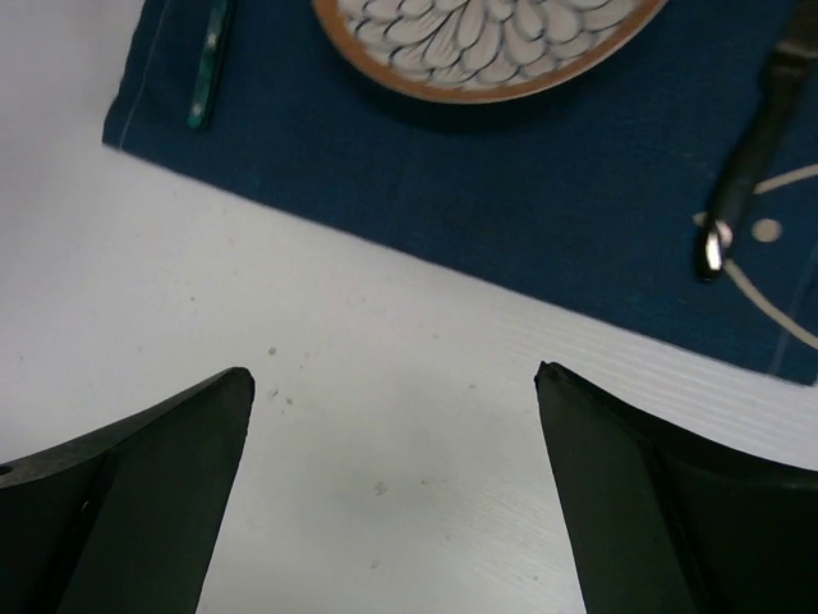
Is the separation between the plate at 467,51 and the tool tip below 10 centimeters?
nope

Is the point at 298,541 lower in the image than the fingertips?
Yep.

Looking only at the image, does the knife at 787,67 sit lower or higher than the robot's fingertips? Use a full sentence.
The knife at 787,67 is higher in the image.

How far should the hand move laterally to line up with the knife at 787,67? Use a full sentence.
The lateral offset of the knife at 787,67 from the gripper fingertips is 18.7 centimeters to the right.

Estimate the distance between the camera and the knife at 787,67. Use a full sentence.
Relative to the camera, the knife at 787,67 sits at a depth of 24.0 centimeters.

